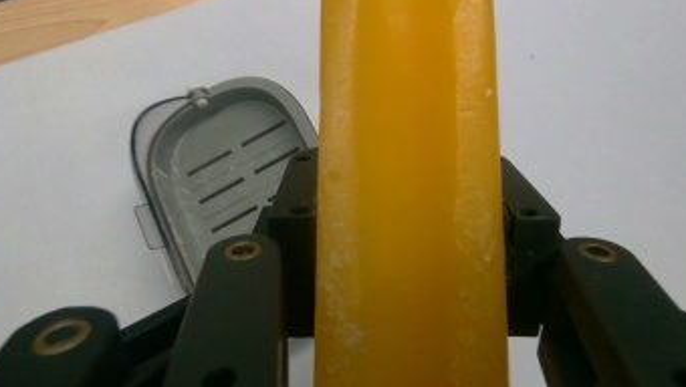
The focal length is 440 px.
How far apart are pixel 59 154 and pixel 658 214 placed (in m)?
0.366

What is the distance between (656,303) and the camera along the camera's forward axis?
0.060 metres

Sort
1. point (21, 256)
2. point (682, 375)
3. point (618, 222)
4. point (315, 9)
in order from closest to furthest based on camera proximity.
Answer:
point (682, 375)
point (21, 256)
point (618, 222)
point (315, 9)

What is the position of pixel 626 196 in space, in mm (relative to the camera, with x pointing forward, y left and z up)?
(271, -183, -2)

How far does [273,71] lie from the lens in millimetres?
282

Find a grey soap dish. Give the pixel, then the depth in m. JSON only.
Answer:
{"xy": [216, 180], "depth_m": 0.225}

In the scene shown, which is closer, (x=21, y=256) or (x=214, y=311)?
(x=214, y=311)

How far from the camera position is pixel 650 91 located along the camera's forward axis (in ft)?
0.973

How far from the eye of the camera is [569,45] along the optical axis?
30.5cm

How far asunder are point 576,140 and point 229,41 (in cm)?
23.6

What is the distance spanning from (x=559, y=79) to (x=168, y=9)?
10.80 inches

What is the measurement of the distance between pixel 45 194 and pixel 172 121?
91mm

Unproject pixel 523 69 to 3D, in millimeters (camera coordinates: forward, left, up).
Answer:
(296, -125, 86)

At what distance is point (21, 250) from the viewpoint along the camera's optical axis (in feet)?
0.788

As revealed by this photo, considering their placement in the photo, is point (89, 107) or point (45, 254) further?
point (89, 107)

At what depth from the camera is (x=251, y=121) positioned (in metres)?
0.228

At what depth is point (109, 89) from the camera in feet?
0.886

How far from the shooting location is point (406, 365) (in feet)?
0.208

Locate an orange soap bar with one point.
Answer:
(408, 184)
